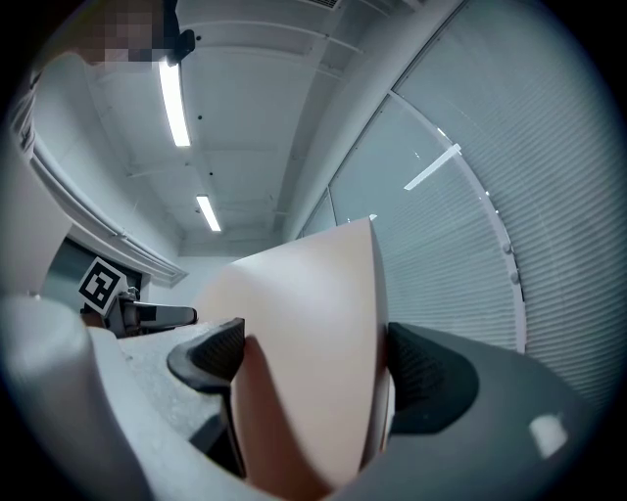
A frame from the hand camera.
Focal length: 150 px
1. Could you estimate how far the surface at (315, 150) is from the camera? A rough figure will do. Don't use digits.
Two hundred six centimetres
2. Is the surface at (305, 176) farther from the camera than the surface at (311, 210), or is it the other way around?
The surface at (305, 176)
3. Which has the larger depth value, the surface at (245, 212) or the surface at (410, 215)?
The surface at (245, 212)
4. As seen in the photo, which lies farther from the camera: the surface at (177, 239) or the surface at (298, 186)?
The surface at (177, 239)
